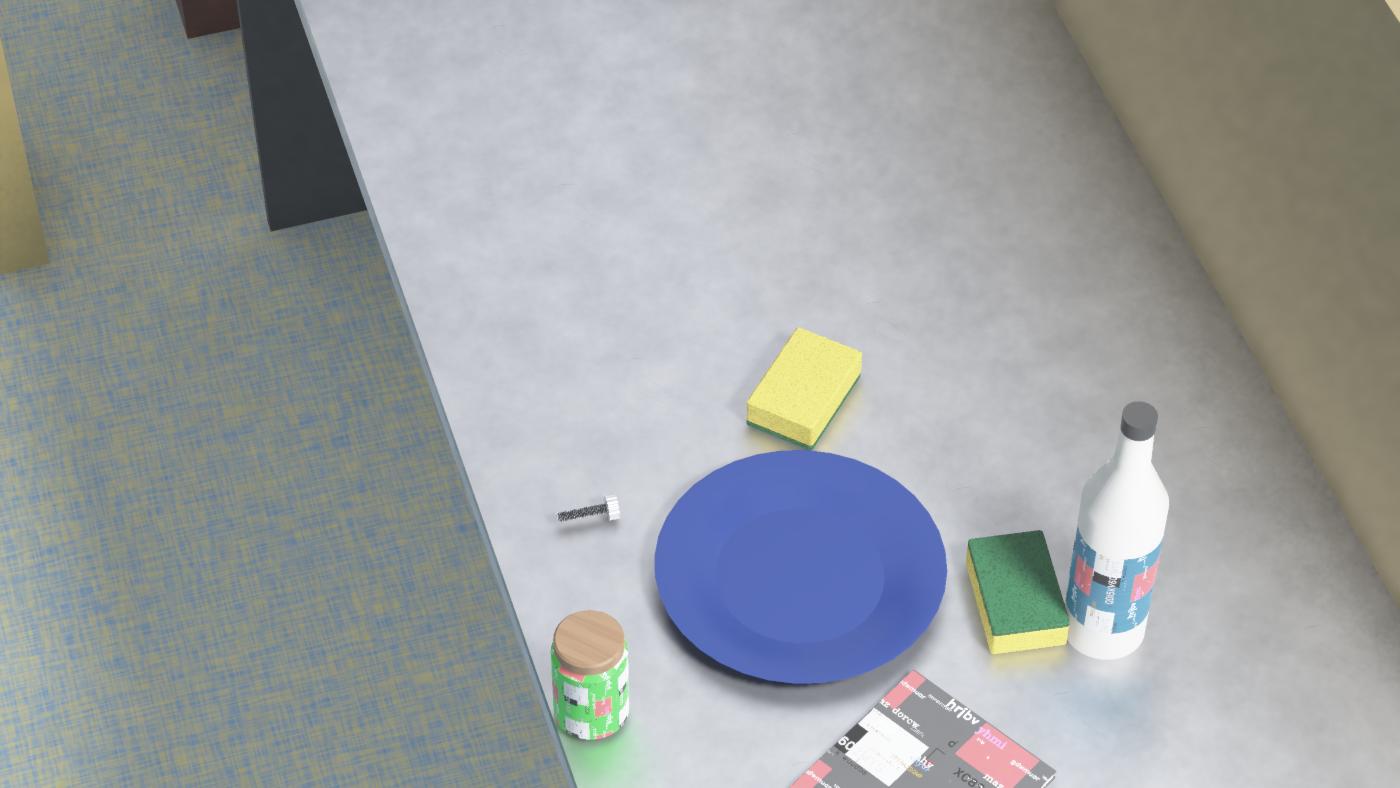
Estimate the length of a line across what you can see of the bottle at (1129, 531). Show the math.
Real span ≈ 7.4 cm
Edge pixels: (1077, 522), (1162, 538)
Span in pixels = √((1162 − 1077)² + (538 − 522)²) = 86 px
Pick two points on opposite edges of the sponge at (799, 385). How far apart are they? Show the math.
Real span ≈ 7.8 cm
Edge pixels: (770, 366), (837, 410)
Span in pixels = √((837 − 770)² + (410 − 366)²) = 80 px
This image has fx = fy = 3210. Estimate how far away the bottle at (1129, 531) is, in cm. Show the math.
Depth = focal length × real span / span in pixels = 3210 × 7.4 / 86 = 276.2 cm
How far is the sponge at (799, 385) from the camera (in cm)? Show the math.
Depth = focal length × real span / span in pixels = 3210 × 7.8 / 80 = 313.0 cm
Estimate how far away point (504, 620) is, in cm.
392.6
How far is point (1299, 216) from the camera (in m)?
2.965
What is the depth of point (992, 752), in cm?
283.7
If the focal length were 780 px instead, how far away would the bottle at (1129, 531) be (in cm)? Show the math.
Depth = focal length × real span / span in pixels = 780 × 7.4 / 86 = 67.1 cm
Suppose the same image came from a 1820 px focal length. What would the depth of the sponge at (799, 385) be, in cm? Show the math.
Depth = focal length × real span / span in pixels = 1820 × 7.8 / 80 = 177.4 cm
